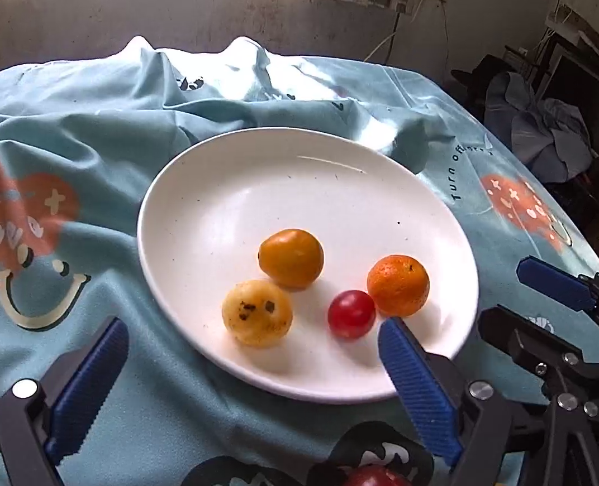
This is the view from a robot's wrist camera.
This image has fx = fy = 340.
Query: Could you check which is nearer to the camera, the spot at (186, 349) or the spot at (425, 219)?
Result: the spot at (186, 349)
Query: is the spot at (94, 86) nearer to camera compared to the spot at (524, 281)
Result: no
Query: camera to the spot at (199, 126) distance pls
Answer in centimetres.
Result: 29.8 centimetres
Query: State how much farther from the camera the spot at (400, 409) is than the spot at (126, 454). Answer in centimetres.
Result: 5.1 centimetres
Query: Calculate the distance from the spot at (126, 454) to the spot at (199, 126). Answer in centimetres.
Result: 27.4 centimetres
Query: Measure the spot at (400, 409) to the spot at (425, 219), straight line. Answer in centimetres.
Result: 17.4 centimetres
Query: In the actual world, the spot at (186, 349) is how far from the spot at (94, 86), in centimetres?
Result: 38.3 centimetres
